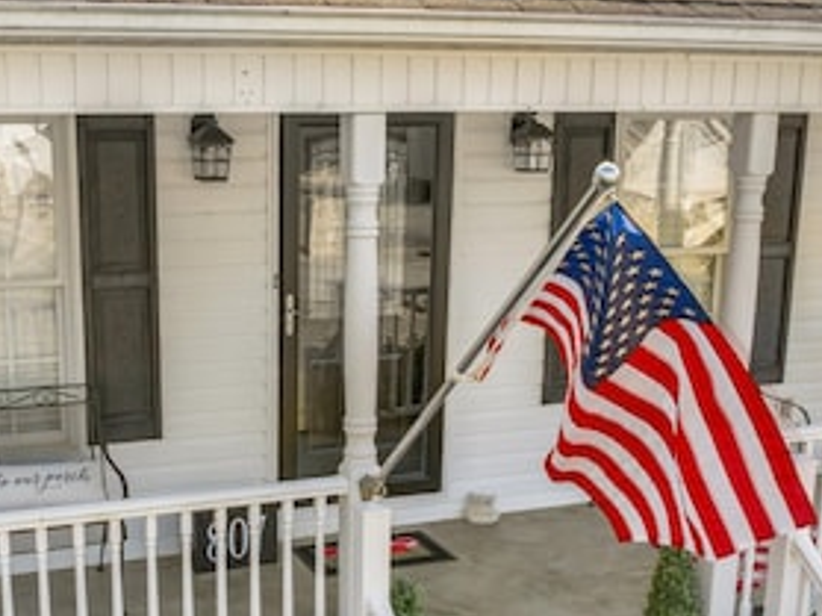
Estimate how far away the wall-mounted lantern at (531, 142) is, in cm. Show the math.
Opposite edges: (531, 111), (531, 173)
Physical span ~ 30.6 cm
Apparent span = 173 - 111 = 62 px
Focal length ~ 1310 px
Depth = focal length * physical span / apparent span = 1310 * 30.6 / 62 = 646.5 cm
